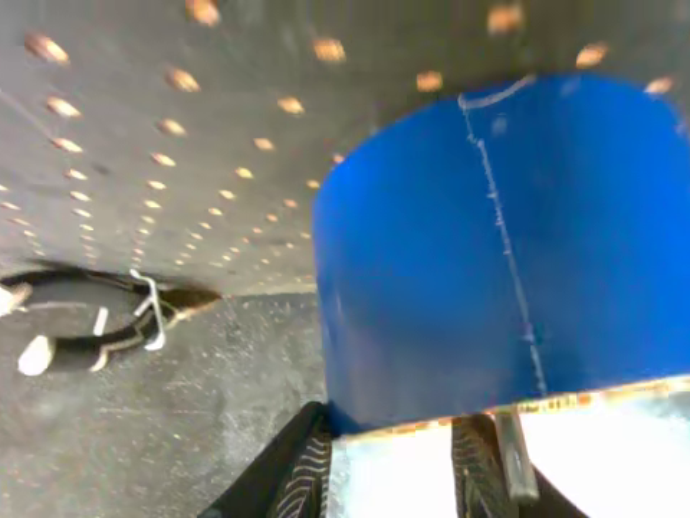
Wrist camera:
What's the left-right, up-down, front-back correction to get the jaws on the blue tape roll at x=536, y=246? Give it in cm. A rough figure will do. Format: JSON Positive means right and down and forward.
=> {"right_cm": 2, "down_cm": -4, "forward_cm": -1}
